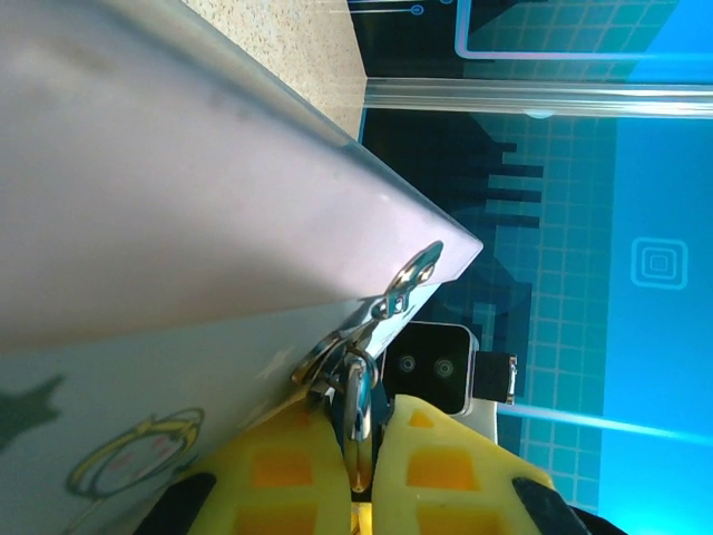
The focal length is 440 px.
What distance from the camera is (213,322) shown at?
5.6 centimetres

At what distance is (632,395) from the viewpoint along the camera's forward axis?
24.47 inches

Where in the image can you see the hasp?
(410,276)

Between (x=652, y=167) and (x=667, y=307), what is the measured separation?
217 mm

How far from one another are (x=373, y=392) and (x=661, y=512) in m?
0.727

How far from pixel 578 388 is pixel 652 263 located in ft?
0.718

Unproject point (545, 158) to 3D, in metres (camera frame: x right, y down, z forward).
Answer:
(0.309, -0.177, 0.706)

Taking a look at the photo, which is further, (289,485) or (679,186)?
(679,186)

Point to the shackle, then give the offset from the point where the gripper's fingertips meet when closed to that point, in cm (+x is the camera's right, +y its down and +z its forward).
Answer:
[357,396], offset (-0.1, -1.1, -1.6)

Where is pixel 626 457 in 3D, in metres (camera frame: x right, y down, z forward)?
(0.384, 0.271, 0.609)

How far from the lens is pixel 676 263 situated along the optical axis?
640 mm

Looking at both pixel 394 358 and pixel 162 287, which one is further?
pixel 394 358

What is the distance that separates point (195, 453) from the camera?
66 millimetres

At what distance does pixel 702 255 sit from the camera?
635mm

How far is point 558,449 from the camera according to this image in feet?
2.063

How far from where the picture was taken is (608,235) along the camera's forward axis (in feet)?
2.187

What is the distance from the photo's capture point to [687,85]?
64.9 centimetres

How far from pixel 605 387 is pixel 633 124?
0.415 m

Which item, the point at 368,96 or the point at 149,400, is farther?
the point at 368,96
